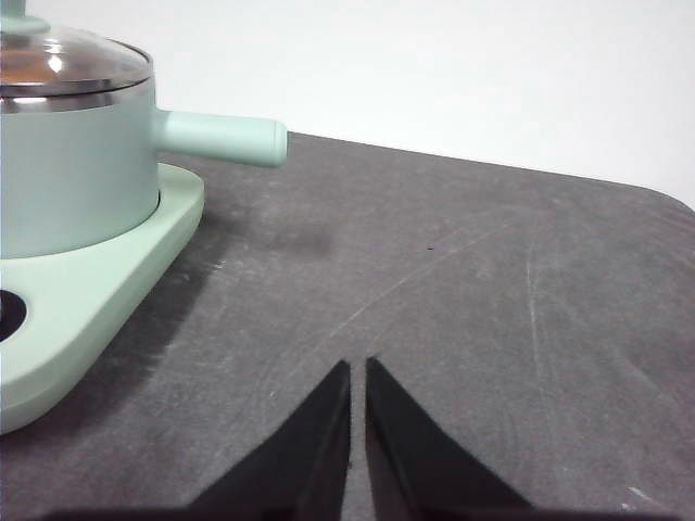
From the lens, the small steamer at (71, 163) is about 25.9 cm away.
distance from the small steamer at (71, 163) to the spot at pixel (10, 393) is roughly 12.1 cm
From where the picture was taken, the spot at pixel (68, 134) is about 25.1 cm away.
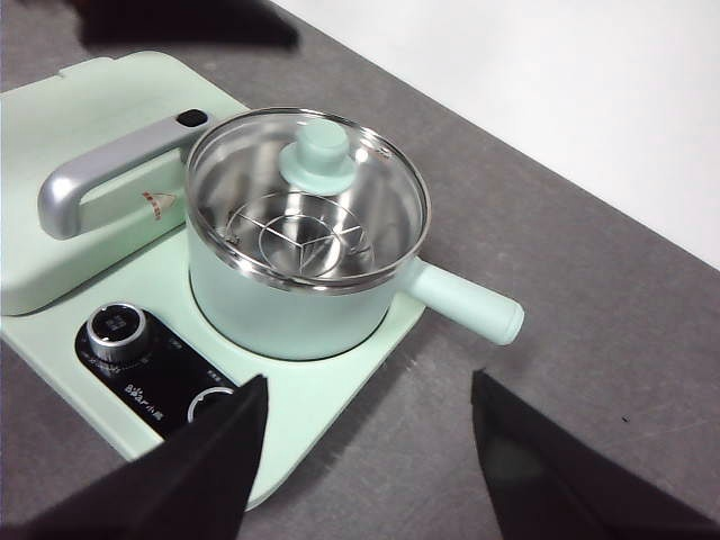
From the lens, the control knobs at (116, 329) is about 30.7 cm away.
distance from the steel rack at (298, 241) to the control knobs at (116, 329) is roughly 13.5 cm
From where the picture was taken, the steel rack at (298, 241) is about 37.8 cm away.
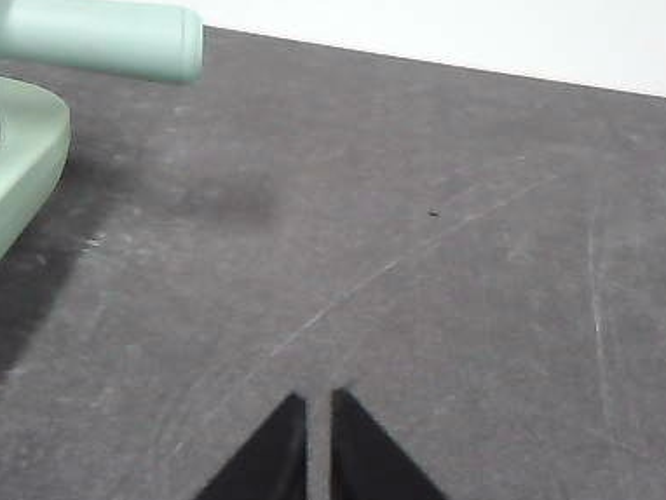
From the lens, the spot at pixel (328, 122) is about 55.6 cm away.
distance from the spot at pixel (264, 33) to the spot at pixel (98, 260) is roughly 38.9 cm
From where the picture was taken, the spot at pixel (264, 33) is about 70.1 cm away.
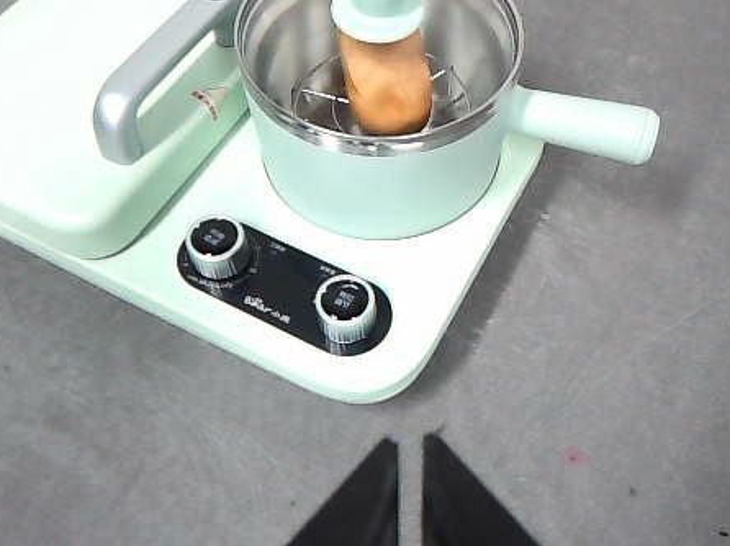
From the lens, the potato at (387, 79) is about 40.5 cm away.
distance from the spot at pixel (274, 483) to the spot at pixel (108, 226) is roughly 17.2 cm
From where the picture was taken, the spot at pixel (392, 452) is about 12.6 cm away.
